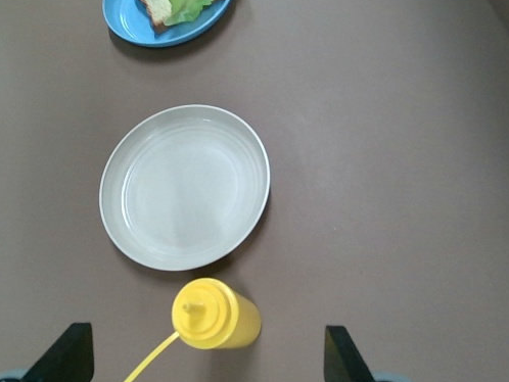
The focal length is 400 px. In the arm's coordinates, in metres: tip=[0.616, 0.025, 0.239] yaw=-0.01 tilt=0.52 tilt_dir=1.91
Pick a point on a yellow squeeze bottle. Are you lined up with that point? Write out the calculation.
Yellow squeeze bottle: at (214, 317)
Spot straight below the gripper: (275, 339)
Gap right in the picture ≈ -0.022 m
Gap up in the picture ≈ 0.014 m
Picture right, in the arm's axes = (cos(yaw), sin(yaw)) = (cos(-0.01), sin(-0.01)) = (1.000, -0.010)
Picture up, in the arm's axes = (-sin(yaw), cos(yaw)) = (0.010, 1.000)
Move = gap right × picture right + gap up × picture up = -0.022 × (1.000, -0.010) + 0.014 × (0.010, 1.000) = (-0.022, 0.014) m
Target = tip + move = (0.616, 0.025) + (-0.022, 0.014) = (0.594, 0.039) m
Length of the move = √((-0.022)² + 0.014²) = 0.026 m
Lined up (within 0.02 m)? 0.026 ≥ 0.02, so no
